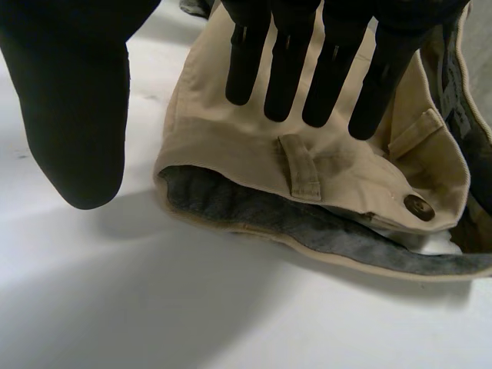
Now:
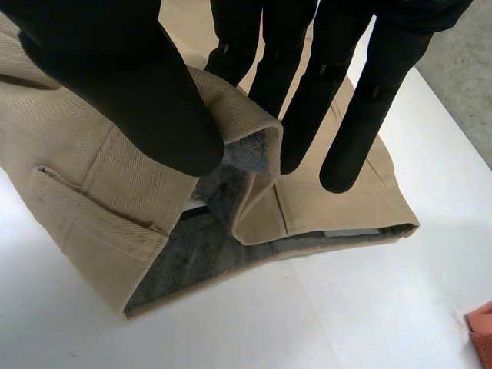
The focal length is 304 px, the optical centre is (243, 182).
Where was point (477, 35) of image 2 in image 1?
out of view
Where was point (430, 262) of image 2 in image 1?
out of view
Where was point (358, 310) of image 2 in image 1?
out of view
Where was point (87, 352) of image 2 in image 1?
out of view
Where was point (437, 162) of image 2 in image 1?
out of view
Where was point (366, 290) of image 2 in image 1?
out of view
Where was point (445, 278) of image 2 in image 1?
out of view
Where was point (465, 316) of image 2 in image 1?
out of view
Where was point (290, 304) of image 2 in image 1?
out of view
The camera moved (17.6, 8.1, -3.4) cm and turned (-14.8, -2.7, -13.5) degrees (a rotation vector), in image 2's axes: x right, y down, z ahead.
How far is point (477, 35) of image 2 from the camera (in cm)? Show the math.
Same point in image 1: out of view, so can't triangulate
Estimated depth ≈ 53.2 cm
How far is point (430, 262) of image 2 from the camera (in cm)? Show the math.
Same point in image 1: out of view, so can't triangulate
Estimated depth ≈ 30.7 cm
